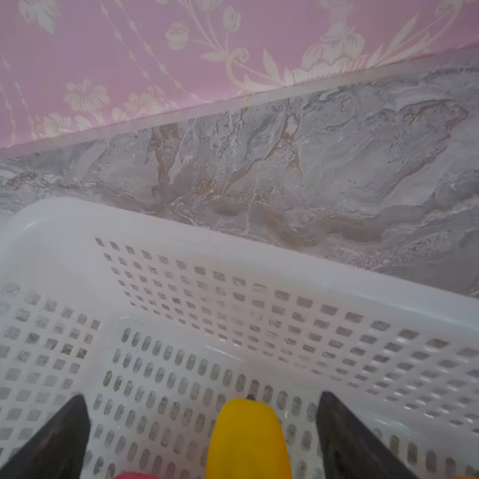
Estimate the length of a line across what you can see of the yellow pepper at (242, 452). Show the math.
True span ≈ 4.1 cm
Endpoints: (208, 452), (287, 452)
Span in the image = 287 - 208 = 79 px
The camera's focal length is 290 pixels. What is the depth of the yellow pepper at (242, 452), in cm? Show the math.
Depth = focal length · true span / span in the image = 290 · 4.1 / 79 = 15.1 cm
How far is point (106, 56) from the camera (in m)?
0.293
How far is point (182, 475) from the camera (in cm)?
18.3
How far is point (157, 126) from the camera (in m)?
0.327
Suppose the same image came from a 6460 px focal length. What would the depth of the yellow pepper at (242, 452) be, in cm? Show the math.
Depth = focal length · true span / span in the image = 6460 · 4.1 / 79 = 335.3 cm
